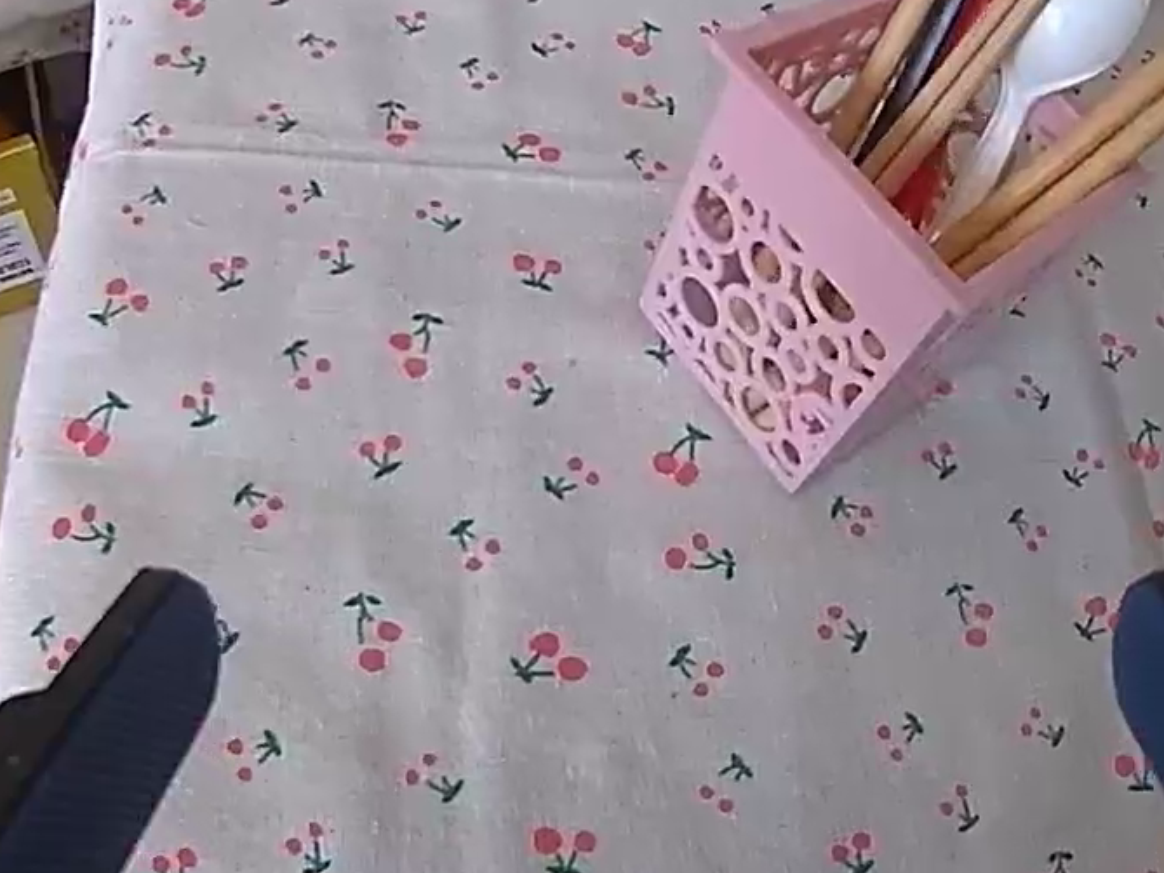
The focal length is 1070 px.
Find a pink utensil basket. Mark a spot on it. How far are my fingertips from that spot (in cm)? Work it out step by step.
Where the fingertips would meet: pixel (659, 557), depth ≈ 13.1 cm
Pink utensil basket: pixel (790, 287), depth ≈ 23.7 cm
Forward = object depth − fingertip depth = 23.7 − 13.1 = 10.6 cm
Right of the fingertips ≈ 2.9 cm
Down from the fingertips ≈ -3.3 cm
Total distance = √(forward² + right² + down²) = √(10.6² + 2.9² + (-3.3)²) = 11.5 cm
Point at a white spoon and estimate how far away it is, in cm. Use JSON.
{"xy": [1090, 19], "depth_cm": 22.2}
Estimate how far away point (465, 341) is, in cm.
27.5
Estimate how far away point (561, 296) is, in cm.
29.1
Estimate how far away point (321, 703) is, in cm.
21.4
